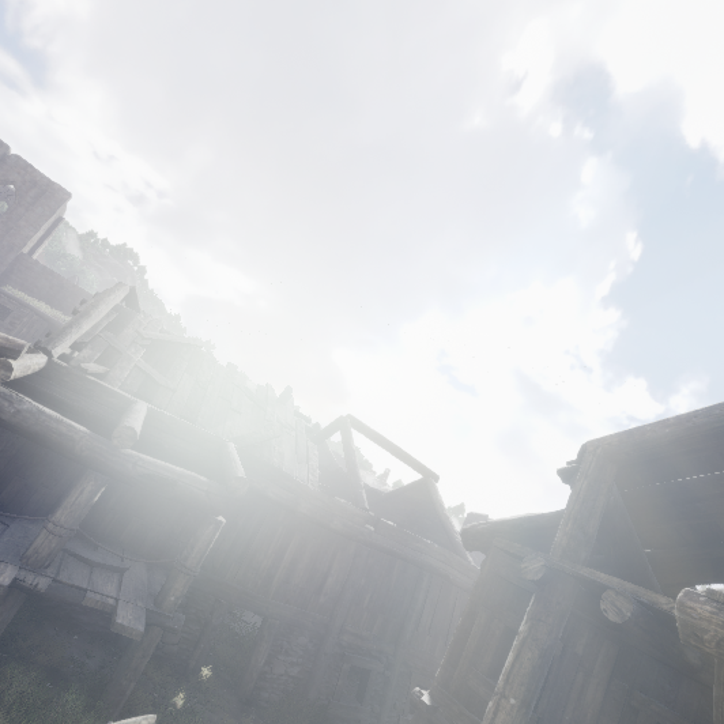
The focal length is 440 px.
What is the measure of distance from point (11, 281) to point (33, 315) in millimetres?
8812

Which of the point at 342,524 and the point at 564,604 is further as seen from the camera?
the point at 342,524

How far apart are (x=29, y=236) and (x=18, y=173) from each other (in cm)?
475

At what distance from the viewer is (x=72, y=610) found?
8.89 meters

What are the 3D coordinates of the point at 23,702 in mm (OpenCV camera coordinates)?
(-5073, 5119, 6292)

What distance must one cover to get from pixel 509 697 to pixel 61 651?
25.5 feet

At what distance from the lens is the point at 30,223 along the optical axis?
33643mm

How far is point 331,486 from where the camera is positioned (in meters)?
20.9

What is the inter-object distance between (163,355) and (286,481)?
5308 millimetres

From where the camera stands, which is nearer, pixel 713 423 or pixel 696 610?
pixel 696 610

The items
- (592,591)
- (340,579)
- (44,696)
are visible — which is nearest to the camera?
(592,591)

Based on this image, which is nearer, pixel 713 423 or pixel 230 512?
pixel 713 423

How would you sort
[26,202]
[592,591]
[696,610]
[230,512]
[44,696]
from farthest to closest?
1. [26,202]
2. [230,512]
3. [44,696]
4. [592,591]
5. [696,610]

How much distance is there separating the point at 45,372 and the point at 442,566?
11.9 metres

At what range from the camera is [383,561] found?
1253 centimetres

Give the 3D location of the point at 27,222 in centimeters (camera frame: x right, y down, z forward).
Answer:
(-2591, -1070, 3355)

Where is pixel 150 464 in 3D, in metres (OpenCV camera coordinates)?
(-3.92, 1.92, 7.91)

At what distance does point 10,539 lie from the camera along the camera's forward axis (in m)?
7.40

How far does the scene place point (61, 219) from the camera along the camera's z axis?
3896 centimetres

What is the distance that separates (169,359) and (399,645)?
421 inches

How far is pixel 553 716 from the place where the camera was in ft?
21.5

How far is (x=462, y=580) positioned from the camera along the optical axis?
13.7 meters

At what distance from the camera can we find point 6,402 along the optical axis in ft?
23.0
